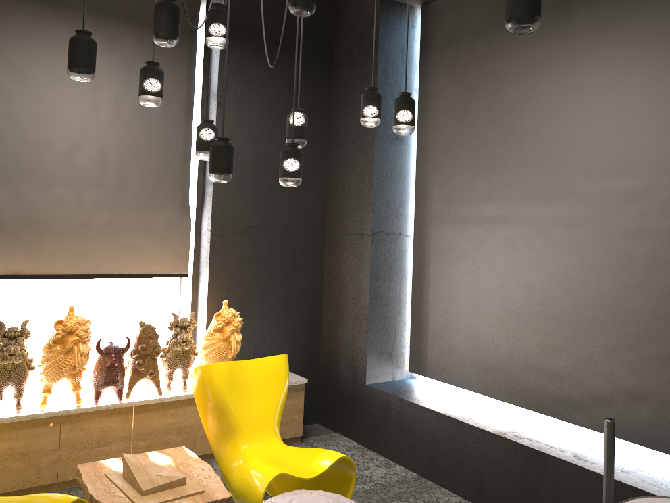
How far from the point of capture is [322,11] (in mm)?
5303

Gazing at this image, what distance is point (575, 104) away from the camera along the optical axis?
3820mm

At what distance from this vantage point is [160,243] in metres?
4.81

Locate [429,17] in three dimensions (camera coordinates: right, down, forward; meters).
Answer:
(0.81, -1.98, 4.95)

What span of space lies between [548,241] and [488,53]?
1509 millimetres

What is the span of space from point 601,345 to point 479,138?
1726 millimetres

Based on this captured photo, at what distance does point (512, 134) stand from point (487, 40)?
2.59 feet

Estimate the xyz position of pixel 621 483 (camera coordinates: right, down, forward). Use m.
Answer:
(1.47, 1.19, 3.16)

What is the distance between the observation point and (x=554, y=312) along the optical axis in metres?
3.96

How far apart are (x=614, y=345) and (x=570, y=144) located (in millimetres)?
1290

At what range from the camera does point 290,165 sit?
3.14 metres

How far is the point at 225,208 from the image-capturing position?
488 centimetres

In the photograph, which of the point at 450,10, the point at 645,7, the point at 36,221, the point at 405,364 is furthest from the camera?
the point at 405,364

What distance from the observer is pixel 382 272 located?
497 cm

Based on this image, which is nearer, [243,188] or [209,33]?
[209,33]

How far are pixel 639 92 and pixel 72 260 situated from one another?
400 centimetres

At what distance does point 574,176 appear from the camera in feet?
12.6

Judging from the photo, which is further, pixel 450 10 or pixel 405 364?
pixel 405 364

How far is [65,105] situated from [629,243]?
3957 mm

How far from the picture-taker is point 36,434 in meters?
3.82

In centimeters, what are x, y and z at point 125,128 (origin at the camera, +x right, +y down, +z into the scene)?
(-163, -95, 460)

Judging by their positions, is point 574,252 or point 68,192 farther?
point 68,192

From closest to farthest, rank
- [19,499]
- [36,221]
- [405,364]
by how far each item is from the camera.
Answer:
[19,499] < [36,221] < [405,364]
